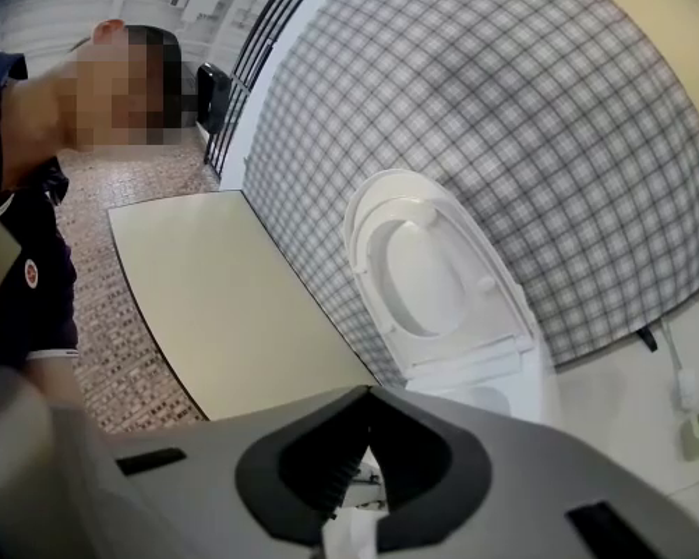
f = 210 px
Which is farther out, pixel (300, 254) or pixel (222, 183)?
pixel (222, 183)

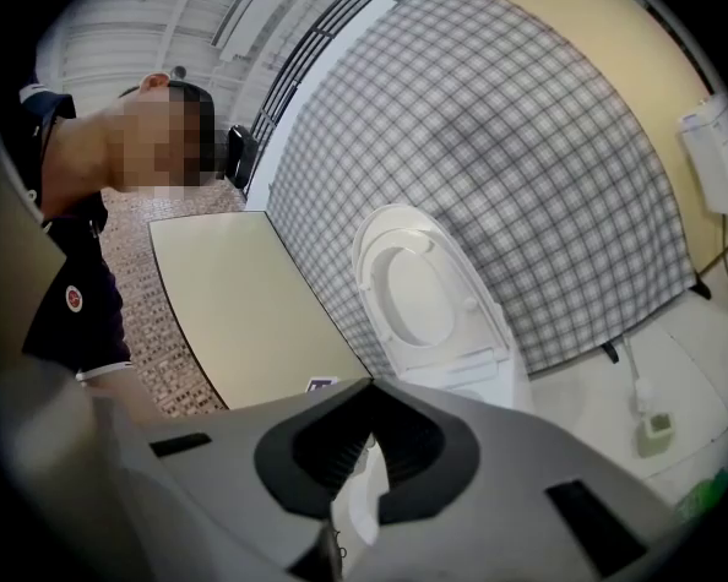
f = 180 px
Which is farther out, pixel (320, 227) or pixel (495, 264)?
pixel (320, 227)

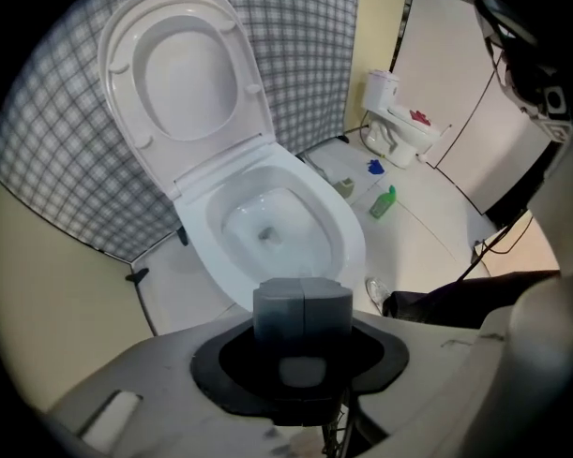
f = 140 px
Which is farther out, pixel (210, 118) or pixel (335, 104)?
pixel (335, 104)

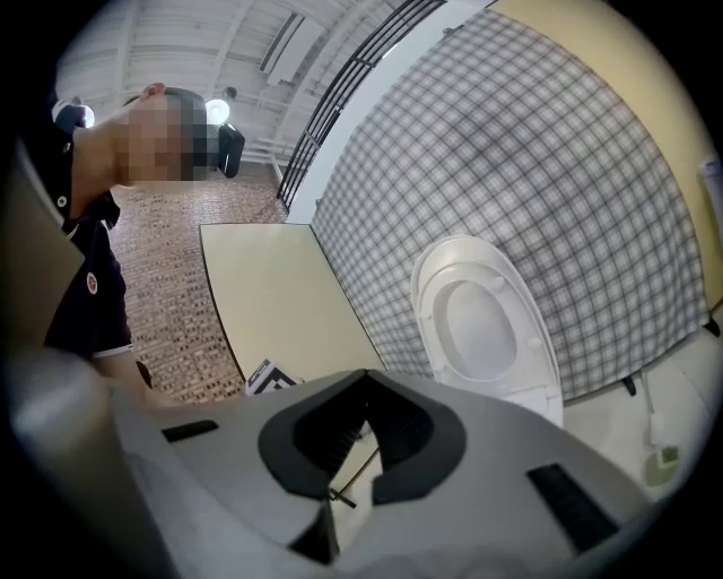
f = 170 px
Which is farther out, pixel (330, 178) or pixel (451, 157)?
pixel (330, 178)

